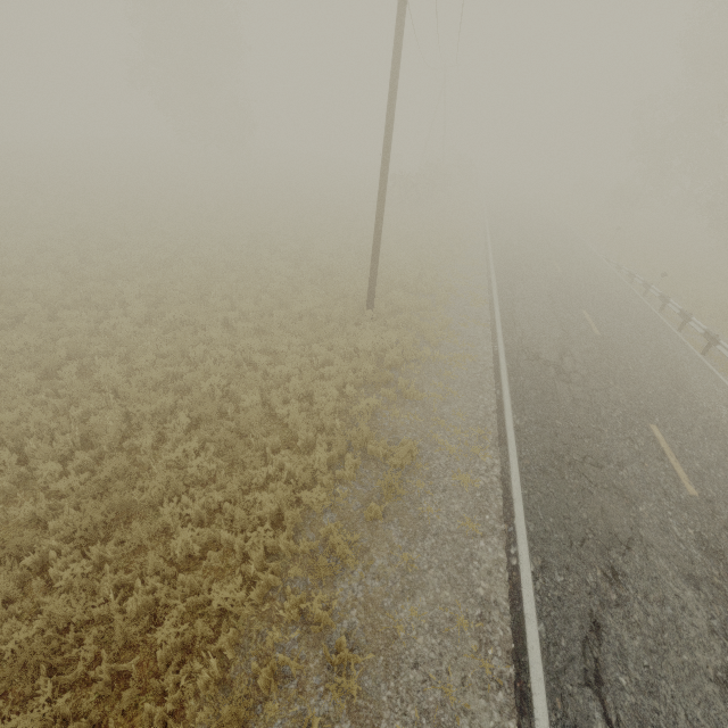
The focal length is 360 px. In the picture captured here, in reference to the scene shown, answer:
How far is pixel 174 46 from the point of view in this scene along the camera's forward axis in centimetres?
3256

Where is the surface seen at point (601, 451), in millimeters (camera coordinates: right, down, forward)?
(5482, 2011, 8414)

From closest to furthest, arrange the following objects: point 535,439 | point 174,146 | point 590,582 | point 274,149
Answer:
1. point 590,582
2. point 535,439
3. point 174,146
4. point 274,149

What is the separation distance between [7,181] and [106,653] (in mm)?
31136

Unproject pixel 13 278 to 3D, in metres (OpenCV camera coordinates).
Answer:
(-12.13, -2.97, 12.59)

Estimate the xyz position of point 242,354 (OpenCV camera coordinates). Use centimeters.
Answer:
(-348, -28, 1046)

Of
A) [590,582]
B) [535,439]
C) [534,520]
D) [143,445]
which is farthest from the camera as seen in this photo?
[535,439]

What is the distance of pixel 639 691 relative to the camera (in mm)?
4762

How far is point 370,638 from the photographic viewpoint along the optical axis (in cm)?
513

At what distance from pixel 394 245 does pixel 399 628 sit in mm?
18089

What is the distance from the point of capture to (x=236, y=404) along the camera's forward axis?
29.8ft

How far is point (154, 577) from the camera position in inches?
210

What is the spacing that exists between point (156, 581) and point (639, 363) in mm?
14309

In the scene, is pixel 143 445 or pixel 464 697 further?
pixel 143 445

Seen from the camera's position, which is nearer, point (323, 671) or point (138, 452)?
point (323, 671)

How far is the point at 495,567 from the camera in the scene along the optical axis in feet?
20.1

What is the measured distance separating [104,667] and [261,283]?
1218 cm

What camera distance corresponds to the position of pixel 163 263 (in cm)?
1490

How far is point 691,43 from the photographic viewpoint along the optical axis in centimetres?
2784

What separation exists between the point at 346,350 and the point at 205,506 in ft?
19.4

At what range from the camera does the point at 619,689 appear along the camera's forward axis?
4.76m

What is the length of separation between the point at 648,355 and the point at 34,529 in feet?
55.1

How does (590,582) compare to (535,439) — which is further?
(535,439)
